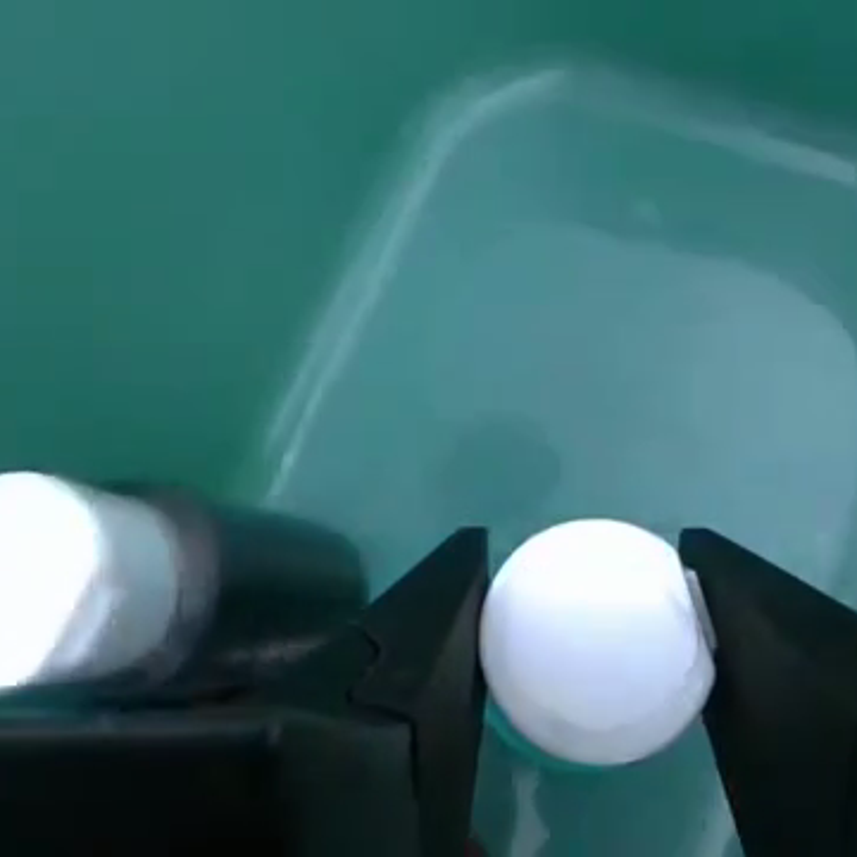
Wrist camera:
Width-wise, the white cap @ (593, 646) comes in at 2.4cm.
Looking at the teal bin and the white cap @ (593, 646), the one further back is the teal bin.
The segment joining the small white-capped paint bottle @ (127, 591) and the teal bin @ (758, 270) has a length of 16.0cm.
By my estimate, the small white-capped paint bottle @ (127, 591) is 9.8cm from the camera.
